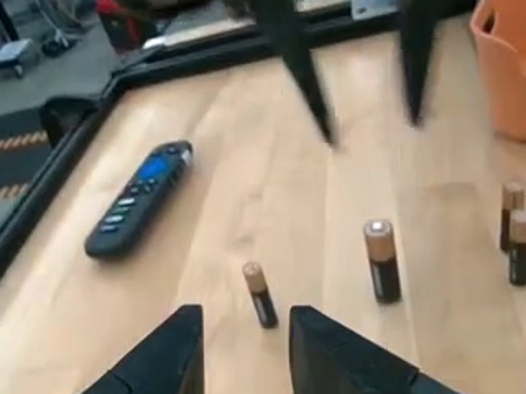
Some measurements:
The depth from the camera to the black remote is 38.2 cm.
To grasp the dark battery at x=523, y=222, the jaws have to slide right.
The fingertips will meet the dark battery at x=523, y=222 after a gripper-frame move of 13.5 cm right, 2.3 cm down and 13.5 cm forward.
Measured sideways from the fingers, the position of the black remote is 7.6 cm left.
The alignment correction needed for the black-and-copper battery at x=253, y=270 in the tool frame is 1.3 cm right and 5.8 cm down.
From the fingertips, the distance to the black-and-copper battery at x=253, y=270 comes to 17.1 cm.
